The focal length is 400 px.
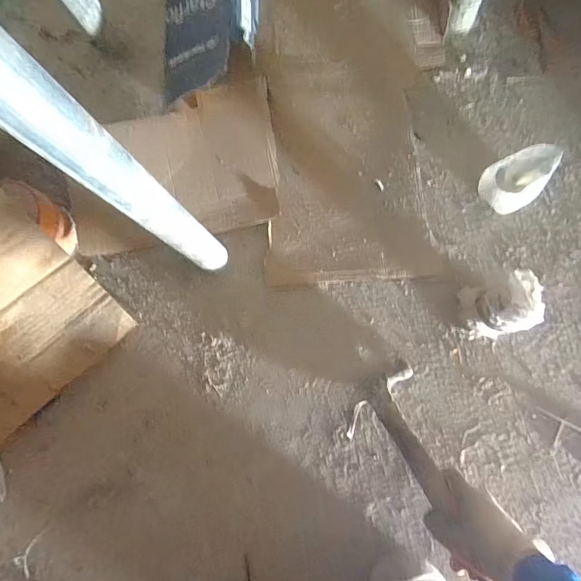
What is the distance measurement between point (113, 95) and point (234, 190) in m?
0.292

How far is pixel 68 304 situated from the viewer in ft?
2.088

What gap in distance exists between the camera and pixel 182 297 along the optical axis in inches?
26.05

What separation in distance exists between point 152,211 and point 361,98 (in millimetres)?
447

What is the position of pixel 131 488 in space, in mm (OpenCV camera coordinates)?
(-236, 296, 627)

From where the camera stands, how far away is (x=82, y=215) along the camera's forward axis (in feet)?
2.216

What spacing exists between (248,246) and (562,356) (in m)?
0.515

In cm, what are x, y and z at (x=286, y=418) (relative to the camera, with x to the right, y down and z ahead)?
(-0.5, 19.3, 61.6)

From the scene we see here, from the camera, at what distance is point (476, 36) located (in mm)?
683

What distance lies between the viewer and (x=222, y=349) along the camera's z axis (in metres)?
0.641

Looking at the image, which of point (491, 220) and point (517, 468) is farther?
point (491, 220)

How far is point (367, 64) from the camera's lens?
2.268 ft

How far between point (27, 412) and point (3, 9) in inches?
28.67

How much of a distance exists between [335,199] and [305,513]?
0.481 meters

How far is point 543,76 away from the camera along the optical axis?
65.6cm

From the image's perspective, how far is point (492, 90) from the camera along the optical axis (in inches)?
26.41

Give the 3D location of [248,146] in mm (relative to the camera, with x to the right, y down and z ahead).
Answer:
(-66, -235, 659)

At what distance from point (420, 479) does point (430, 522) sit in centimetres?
4.9

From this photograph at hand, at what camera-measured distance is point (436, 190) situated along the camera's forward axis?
2.144 ft
